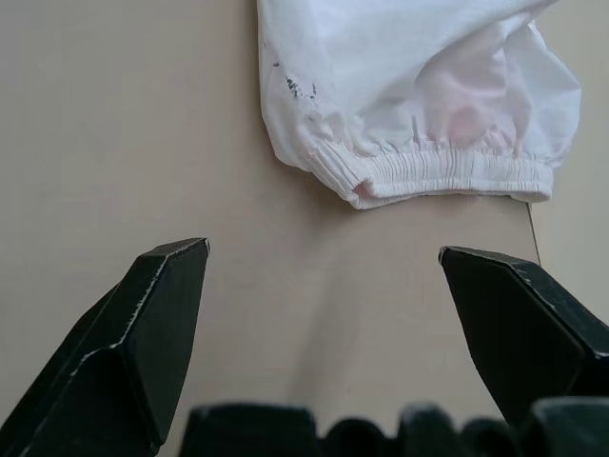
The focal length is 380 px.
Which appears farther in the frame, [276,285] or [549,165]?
[549,165]

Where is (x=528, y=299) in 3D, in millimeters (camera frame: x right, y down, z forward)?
(41, 13, 65)

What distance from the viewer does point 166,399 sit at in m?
0.069

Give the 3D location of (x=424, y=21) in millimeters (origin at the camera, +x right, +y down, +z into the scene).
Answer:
(70, -113, 206)

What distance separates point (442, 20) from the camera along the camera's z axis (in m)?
0.206

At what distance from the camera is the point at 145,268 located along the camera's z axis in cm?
7.0

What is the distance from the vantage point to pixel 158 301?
0.066 m

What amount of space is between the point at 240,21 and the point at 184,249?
0.517ft

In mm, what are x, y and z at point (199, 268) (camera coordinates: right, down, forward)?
(-25, 11, 94)

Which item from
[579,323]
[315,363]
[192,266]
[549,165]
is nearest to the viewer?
[579,323]

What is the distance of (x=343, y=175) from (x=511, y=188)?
0.142 m

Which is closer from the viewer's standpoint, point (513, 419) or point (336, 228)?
point (513, 419)

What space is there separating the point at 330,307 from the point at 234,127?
0.099m

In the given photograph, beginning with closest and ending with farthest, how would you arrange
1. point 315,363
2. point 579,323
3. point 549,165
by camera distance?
point 579,323
point 315,363
point 549,165

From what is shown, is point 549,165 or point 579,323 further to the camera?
point 549,165

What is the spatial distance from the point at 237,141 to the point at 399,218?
10.2 centimetres

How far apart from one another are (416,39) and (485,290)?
186 mm

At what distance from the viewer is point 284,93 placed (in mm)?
172

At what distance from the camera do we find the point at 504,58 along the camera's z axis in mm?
235

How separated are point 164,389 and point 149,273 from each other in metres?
0.021

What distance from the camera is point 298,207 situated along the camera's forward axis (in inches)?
7.31

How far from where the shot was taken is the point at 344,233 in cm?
19.5

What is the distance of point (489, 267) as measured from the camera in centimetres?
7.7
